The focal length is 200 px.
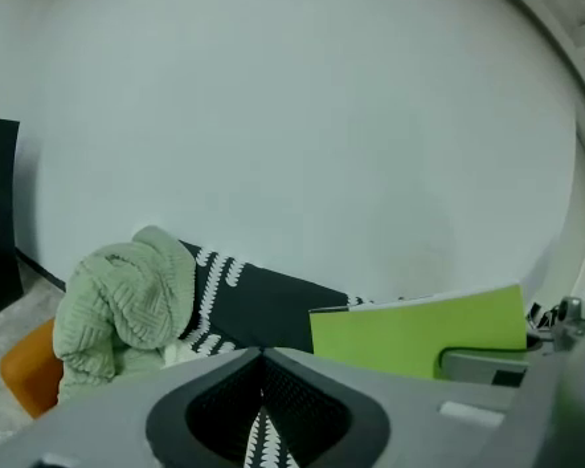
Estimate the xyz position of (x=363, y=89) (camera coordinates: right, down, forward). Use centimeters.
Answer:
(26.4, -51.7, 63.8)

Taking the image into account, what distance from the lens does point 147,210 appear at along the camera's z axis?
67.6 cm

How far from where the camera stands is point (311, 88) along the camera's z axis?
2.077ft

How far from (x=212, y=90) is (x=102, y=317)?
2.606 ft

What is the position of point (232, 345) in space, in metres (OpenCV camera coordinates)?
(-0.217, 0.416, 0.652)

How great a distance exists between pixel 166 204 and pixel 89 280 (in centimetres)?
42.7

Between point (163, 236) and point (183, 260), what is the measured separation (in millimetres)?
118

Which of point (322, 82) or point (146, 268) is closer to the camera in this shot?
point (146, 268)

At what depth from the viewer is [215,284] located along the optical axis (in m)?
0.67

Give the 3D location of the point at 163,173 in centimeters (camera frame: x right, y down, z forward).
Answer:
(-48.5, -24.6, 65.9)

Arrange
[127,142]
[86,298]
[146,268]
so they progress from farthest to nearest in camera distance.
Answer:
[127,142]
[146,268]
[86,298]

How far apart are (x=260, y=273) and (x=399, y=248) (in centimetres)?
53.6

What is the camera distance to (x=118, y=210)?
0.67m

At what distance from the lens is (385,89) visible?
639mm

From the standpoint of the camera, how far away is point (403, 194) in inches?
27.72

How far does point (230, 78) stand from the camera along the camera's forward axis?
0.61 metres

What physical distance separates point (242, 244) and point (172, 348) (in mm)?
422

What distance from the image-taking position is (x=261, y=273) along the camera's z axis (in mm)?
712

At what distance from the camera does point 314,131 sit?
0.66 m

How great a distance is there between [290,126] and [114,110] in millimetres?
772

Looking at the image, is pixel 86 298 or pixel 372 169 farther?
pixel 372 169

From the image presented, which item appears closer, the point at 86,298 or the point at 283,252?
the point at 86,298

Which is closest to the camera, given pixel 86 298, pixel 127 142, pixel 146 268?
pixel 86 298
